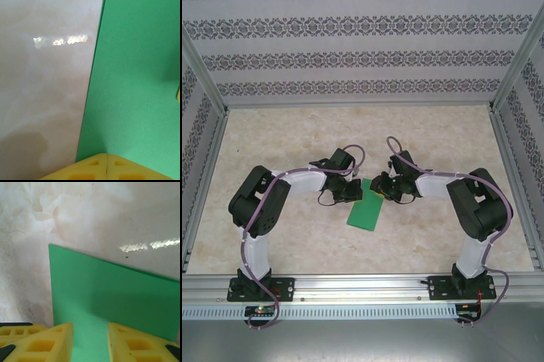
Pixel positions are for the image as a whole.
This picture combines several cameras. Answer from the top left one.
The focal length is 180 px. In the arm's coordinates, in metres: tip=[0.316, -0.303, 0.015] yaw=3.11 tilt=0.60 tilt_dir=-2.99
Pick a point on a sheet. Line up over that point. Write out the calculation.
Sheet: at (144, 78)
Spot straight below the gripper: (106, 162)
Offset right in the picture ≈ 0.023 m
Offset up in the picture ≈ 0.043 m
Picture right, in the arm's axes = (cos(yaw), sin(yaw)) = (cos(3.11), sin(3.11)) = (-1.000, 0.032)
Picture up, in the arm's axes = (-sin(yaw), cos(yaw)) = (-0.032, -1.000)
Move = offset right × picture right + offset up × picture up = 0.023 × (-1.000, 0.032) + 0.043 × (-0.032, -1.000) = (-0.024, -0.042) m
Goal = tip + move = (0.316, -0.303) + (-0.024, -0.042) = (0.292, -0.345) m
Distance to move = √((-0.024)² + (-0.042)²) = 0.048 m
Lined up before the move (within 0.02 m)? 0.048 ≥ 0.02, so no
